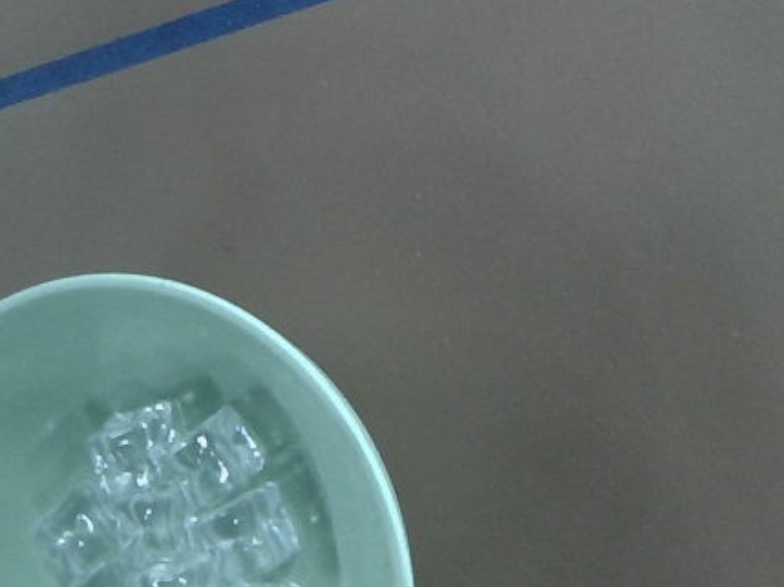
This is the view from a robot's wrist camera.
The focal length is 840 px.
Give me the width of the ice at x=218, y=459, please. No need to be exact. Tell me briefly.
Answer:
The width of the ice at x=218, y=459 is 23 mm.
